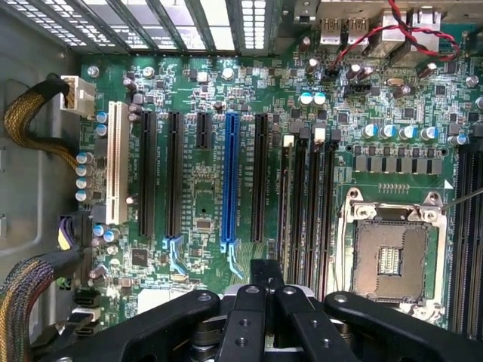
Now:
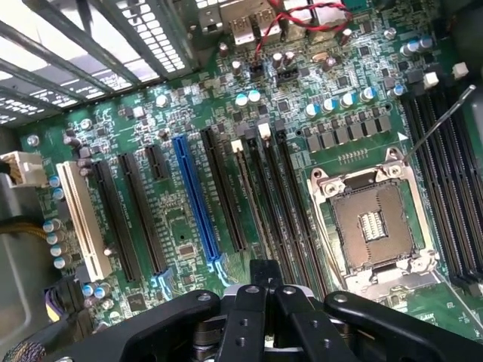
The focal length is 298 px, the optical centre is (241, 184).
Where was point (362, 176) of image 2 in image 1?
[396, 210]
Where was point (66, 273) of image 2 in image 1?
[82, 207]
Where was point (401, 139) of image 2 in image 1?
[446, 187]
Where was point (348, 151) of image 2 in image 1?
[390, 182]
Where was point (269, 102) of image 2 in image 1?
[330, 109]
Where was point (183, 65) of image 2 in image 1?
[262, 46]
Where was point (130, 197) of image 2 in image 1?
[168, 156]
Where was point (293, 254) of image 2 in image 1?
[304, 262]
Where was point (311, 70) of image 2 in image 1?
[381, 92]
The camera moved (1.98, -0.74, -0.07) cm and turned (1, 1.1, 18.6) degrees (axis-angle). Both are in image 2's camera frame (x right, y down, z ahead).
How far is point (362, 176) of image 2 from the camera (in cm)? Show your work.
Match in image 1: (396, 210)
Lens distortion: small
Without the rotation = (396, 210) rotated by (-1, -1.1, -18.6) degrees = (390, 165)
Disparity in x = 390 - 362 = 28 px
Pixels from centre = 390 - 241 = 149 px
Depth = (focal length * move right - pixels from centre * move ahead) / disparity = (298 * 1.98 - 149 * (-0.07)) / 28 = (590.04 - (-10.43)) / 28 = 600.47 / 28 = 21.4 cm
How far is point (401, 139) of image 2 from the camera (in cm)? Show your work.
Match in image 1: (446, 187)
Lens distortion: small
Without the rotation = (446, 187) rotated by (-1, -1.1, -18.6) degrees = (429, 128)
Disparity in x = 429 - 401 = 28 px
Pixels from centre = 429 - 241 = 188 px
Depth = (focal length * move right - pixels from centre * move ahead) / disparity = (298 * 1.98 - 188 * (-0.07)) / 28 = (590.04 - (-13.16)) / 28 = 603.2 / 28 = 21.5 cm
